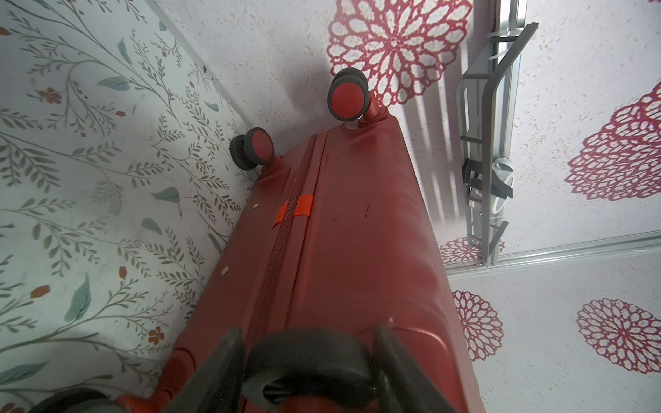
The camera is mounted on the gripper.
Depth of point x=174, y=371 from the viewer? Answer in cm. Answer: Roughly 19.7cm from the viewpoint.
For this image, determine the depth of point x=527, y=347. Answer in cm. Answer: That's 75.0cm.
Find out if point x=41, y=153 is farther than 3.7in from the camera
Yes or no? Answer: Yes.
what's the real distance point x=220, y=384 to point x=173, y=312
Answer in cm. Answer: About 20.2cm, straight-line.
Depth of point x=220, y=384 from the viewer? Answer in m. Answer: Somewhere near 0.070m.
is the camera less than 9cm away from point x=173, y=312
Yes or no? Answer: No.
